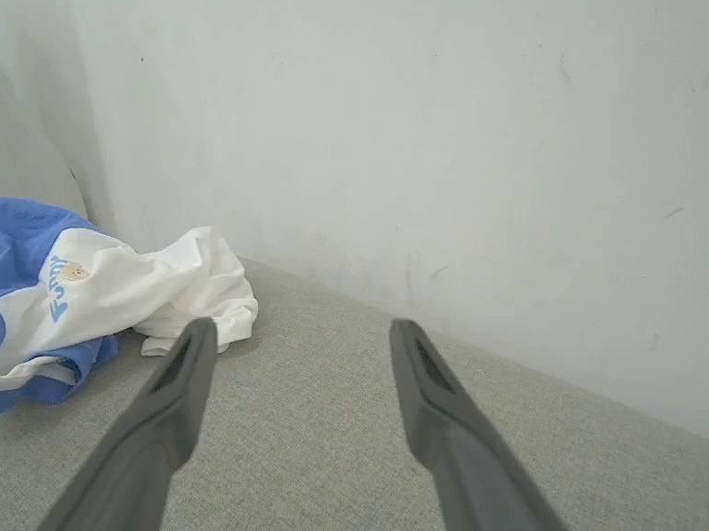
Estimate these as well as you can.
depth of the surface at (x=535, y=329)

51.6 cm

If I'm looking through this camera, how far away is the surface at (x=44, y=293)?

31.9 cm

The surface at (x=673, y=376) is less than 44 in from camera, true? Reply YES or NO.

YES

